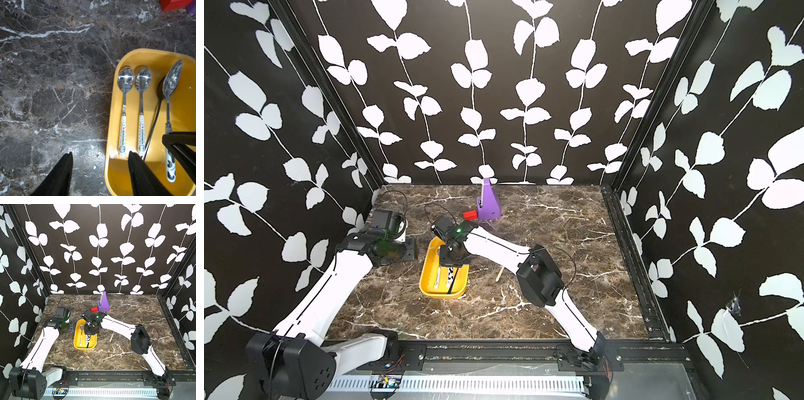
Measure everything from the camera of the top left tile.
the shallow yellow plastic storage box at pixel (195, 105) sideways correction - Right 17.8 cm
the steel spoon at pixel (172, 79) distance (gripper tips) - 17.9 cm
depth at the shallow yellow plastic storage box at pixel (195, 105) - 20.2 cm
